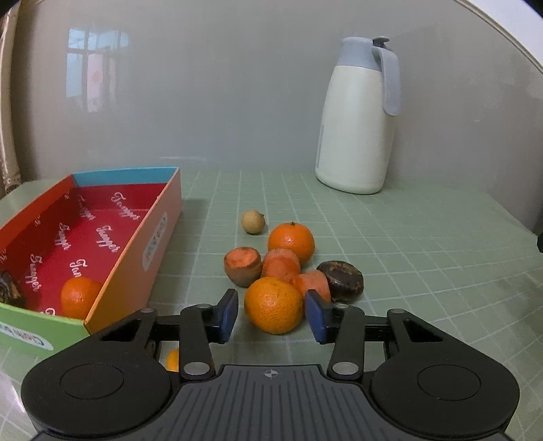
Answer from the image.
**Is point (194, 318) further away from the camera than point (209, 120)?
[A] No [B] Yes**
A

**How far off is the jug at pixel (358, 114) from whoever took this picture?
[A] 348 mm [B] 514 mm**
A

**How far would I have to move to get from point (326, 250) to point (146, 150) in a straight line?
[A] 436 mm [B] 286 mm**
A

